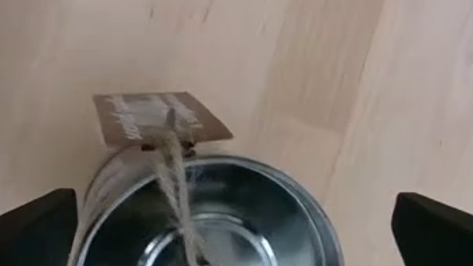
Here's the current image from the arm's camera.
Q1. Tell me the horizontal and vertical moves to align the end effector with the silver tin near (206, 258).
A1. left 0.6 centimeters, then down 1.8 centimeters

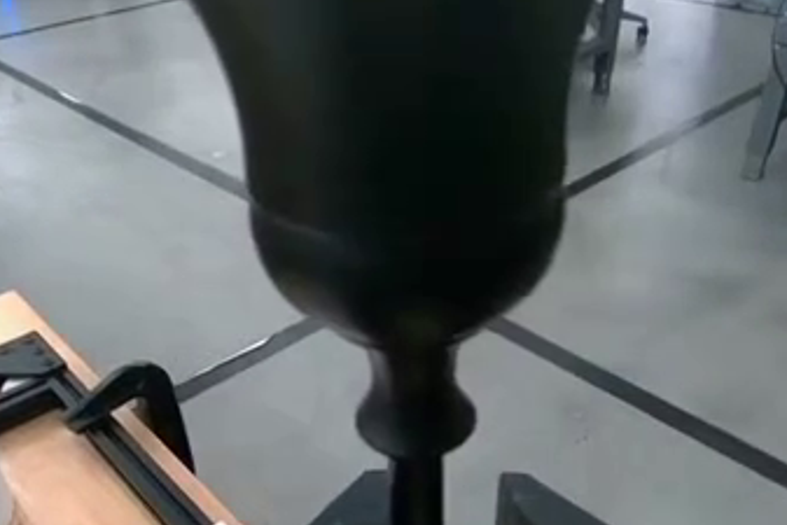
Q2. Tell me the horizontal and vertical moves to align the end effector with the candle stick holder near (409, 218).
A2. left 0.8 centimeters, then up 4.5 centimeters

